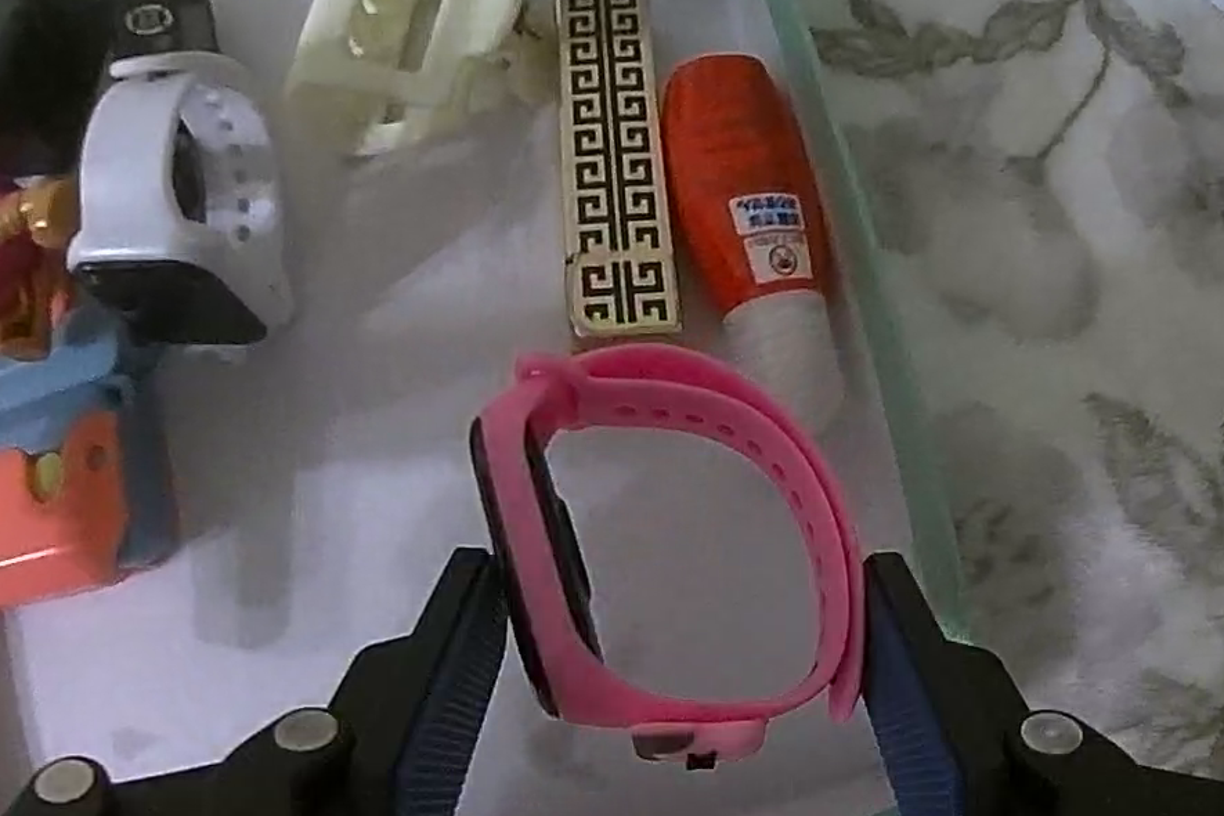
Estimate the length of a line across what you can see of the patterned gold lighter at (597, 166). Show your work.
True size ≈ 2.0 cm
Endpoints: (559, 169), (666, 162)
Size in the image = √((666 − 559)² + (169 − 162)²) = 107 px
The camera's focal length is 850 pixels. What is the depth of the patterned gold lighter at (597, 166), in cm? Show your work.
Distance from the camera = focal length × true size / size in the image = 850 × 2.0 / 107 = 15.9 cm
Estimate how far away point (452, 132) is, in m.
0.179
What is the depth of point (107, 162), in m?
0.116
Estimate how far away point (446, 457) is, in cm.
15.9
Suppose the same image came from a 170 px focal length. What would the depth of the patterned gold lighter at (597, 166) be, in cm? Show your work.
Distance from the camera = focal length × true size / size in the image = 170 × 2.0 / 107 = 3.2 cm
